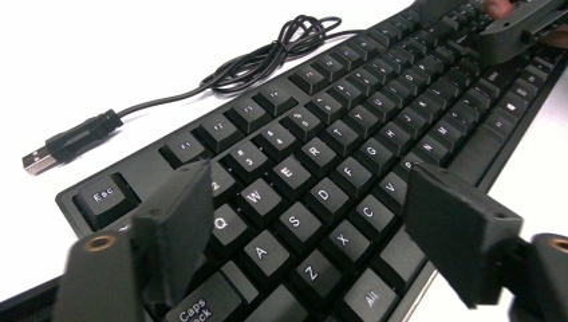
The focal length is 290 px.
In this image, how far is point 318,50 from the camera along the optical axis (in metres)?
0.230

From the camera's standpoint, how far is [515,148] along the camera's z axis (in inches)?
6.79

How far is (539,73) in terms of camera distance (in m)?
0.221

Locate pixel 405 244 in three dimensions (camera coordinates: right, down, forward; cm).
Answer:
(5.2, 3.6, 12.3)

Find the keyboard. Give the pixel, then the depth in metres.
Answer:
[348,134], 0.152 metres

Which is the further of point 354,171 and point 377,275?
point 354,171

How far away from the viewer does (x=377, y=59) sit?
19.5 cm

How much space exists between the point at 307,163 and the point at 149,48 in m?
0.146

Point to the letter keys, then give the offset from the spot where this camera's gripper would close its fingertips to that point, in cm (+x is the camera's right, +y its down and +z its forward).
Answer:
(327, 199), offset (1.0, 0.9, 1.6)

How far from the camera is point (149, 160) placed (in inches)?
5.12

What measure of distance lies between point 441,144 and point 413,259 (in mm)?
72

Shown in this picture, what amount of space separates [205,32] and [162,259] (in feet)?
0.665

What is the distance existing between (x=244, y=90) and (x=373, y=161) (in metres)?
0.095

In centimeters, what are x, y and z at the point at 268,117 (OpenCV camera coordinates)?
(-0.8, -2.3, 15.4)

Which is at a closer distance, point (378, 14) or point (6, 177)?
point (6, 177)

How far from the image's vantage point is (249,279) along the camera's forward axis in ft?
0.355

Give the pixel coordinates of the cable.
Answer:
[268, 55]

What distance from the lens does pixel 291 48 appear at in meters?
0.211

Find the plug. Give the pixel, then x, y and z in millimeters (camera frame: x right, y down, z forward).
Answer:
(42, 157), at (-114, -2, 136)

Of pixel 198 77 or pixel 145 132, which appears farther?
pixel 198 77

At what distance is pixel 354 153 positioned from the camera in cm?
15.0
